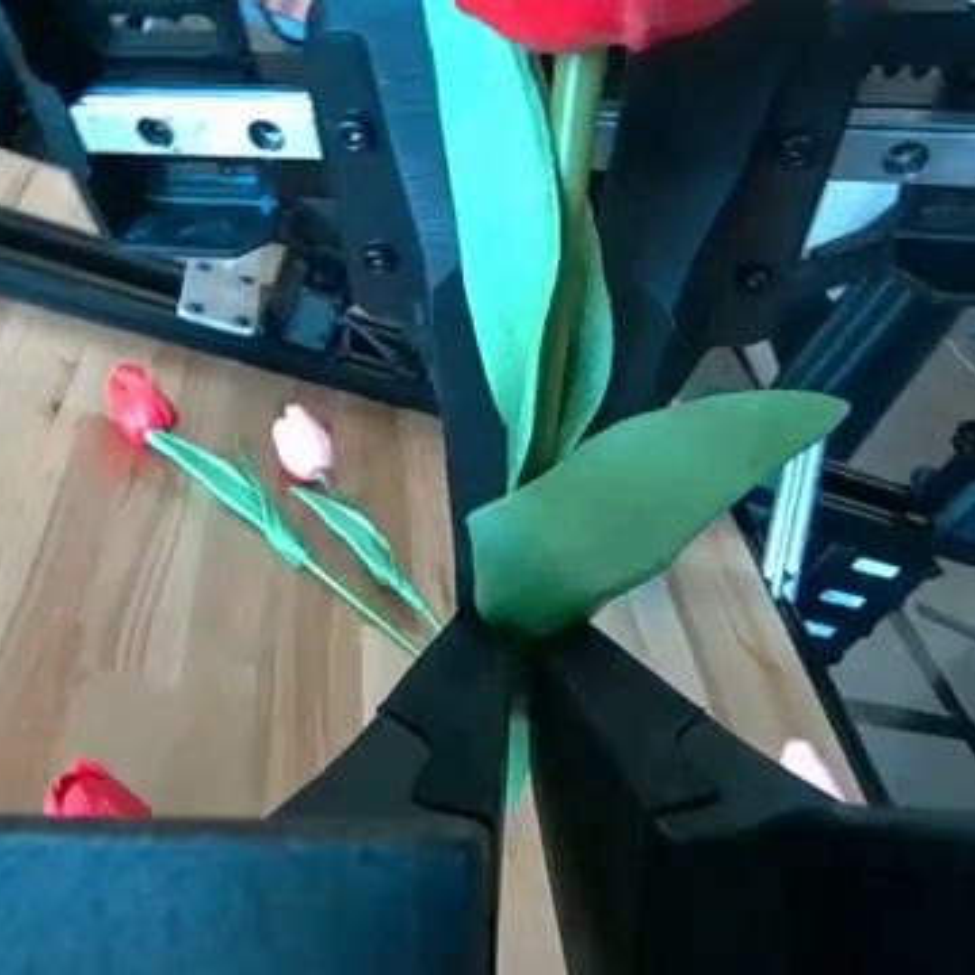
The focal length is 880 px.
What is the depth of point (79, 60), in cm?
14.1
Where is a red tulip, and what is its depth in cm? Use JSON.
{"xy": [93, 789], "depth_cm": 31.6}
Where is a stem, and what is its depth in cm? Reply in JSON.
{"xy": [575, 134], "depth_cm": 10.2}
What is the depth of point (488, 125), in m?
0.105
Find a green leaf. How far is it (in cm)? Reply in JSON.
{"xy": [599, 524], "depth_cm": 9.6}
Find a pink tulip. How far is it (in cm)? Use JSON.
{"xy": [299, 434], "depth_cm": 51.9}
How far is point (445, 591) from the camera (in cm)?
51.2
